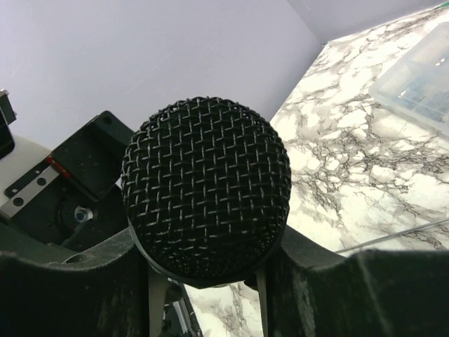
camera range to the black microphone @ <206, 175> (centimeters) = 8
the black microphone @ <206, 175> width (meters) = 0.05
